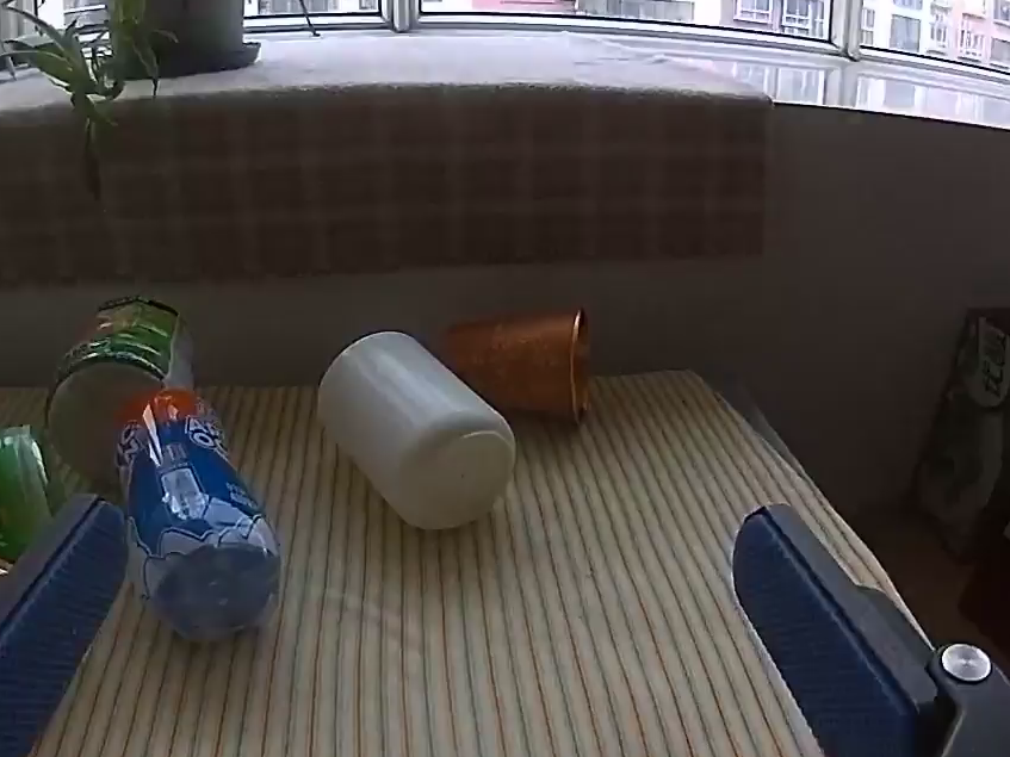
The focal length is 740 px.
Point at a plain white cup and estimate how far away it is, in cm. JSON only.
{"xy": [434, 448], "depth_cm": 33.9}
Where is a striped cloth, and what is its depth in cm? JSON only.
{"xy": [514, 756], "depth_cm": 23.9}
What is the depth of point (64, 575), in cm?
8.7
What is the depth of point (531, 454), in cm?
42.8
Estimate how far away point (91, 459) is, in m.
0.37
